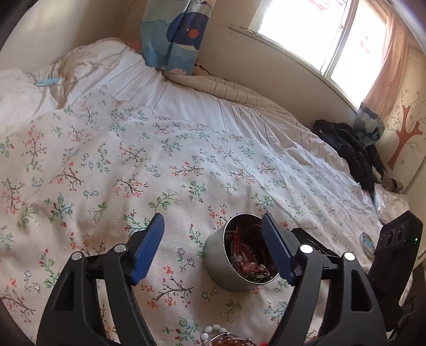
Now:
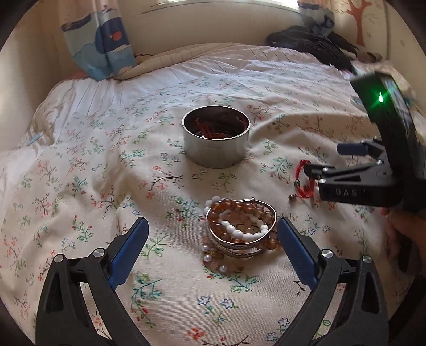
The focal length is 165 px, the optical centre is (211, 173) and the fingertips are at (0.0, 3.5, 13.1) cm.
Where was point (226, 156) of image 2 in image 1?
[241, 285]
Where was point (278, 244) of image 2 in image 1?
out of view
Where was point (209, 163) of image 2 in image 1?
[223, 283]
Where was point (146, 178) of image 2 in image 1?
[154, 283]
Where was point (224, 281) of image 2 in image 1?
out of view
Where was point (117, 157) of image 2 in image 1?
[121, 213]
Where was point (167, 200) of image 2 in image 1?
[171, 318]
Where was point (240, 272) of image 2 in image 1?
out of view
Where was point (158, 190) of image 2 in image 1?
[164, 304]
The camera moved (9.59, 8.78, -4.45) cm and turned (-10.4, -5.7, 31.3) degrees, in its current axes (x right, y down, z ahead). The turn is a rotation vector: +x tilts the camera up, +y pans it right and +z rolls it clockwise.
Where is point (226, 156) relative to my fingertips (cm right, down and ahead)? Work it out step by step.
Match in image 1: (241, 285)
Lens distortion: too large to triangulate
Estimated depth ≈ 21.6 cm
Right of the camera = (x − centre x) × depth / focal length = (226 − 211) × 21.6 / 165 = 2.0 cm
Down from the camera = (y − centre y) × depth / focal length = (156 − 173) × 21.6 / 165 = -2.2 cm
Offset = (right, down, depth) − fingertips = (2.0, -2.2, 21.6) − (0.0, 3.5, 13.1) = (2.0, -5.7, 8.5) cm
Would the fingertips close on that exact spot? no
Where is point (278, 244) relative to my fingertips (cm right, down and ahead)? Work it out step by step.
Match in image 1: out of view, so can't triangulate
Estimated depth ≈ 13.5 cm
Right of the camera ≈ 6.3 cm
Down from the camera ≈ 6.7 cm
Offset = (right, down, depth) − fingertips = (6.3, 6.7, 13.5) − (0.0, 3.5, 13.1) = (6.3, 3.2, 0.4) cm
Would the fingertips close on that exact spot? no
